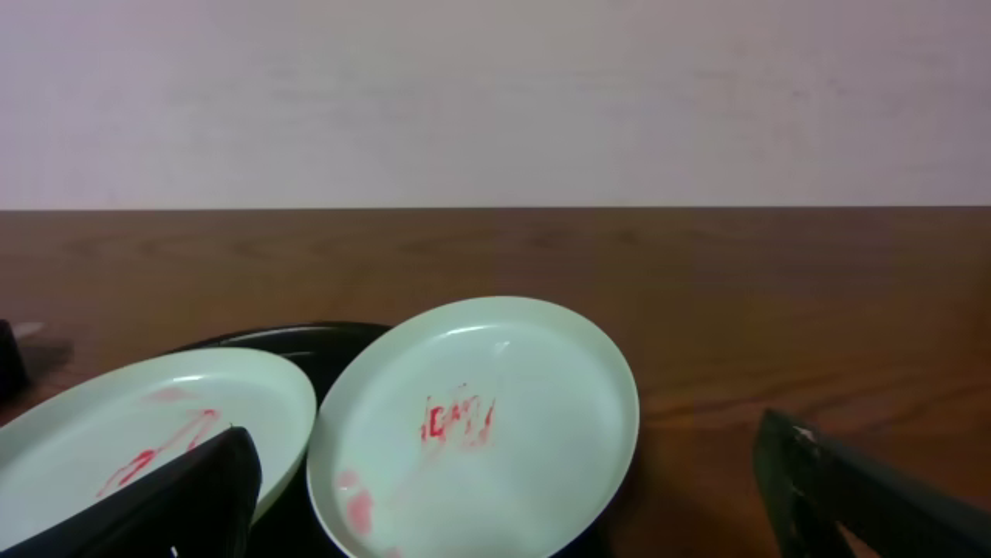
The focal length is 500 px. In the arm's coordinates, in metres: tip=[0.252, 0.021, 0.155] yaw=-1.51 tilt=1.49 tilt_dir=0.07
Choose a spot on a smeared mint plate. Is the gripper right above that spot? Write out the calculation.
Smeared mint plate: pixel (482, 427)
Spot straight below the gripper: below the image
Offset right in the image ≈ -0.011 m
Offset up in the image ≈ 0.140 m
Image right, in the arm's axes = (cos(yaw), sin(yaw)) = (cos(-1.51), sin(-1.51)) = (0.061, -0.998)
Image up, in the arm's axes = (-sin(yaw), cos(yaw)) = (0.998, 0.061)
Move = offset right * image right + offset up * image up = -0.011 * (0.061, -0.998) + 0.140 * (0.998, 0.061) = (0.139, 0.020) m
New position = tip + move = (0.252, 0.021) + (0.139, 0.020) = (0.391, 0.041) m
Length of the move = sqrt(0.139^2 + 0.020^2) = 0.140 m
Lined up (within 0.02 m)? 0.140 >= 0.02, so no
